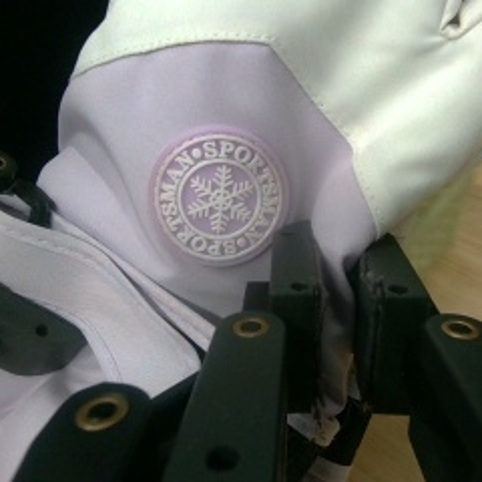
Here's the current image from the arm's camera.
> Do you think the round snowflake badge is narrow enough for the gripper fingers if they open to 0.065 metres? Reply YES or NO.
YES
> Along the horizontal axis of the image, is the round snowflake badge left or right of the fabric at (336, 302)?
left
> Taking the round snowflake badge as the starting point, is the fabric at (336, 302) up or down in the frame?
down
